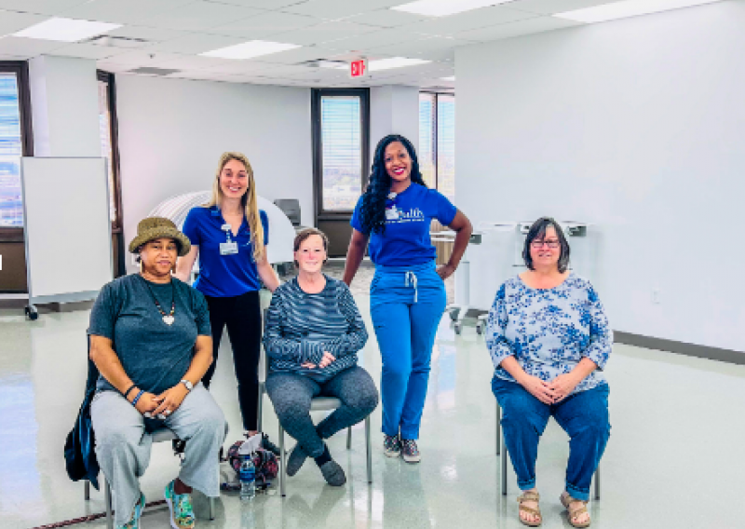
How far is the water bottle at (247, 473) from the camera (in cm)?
306.6
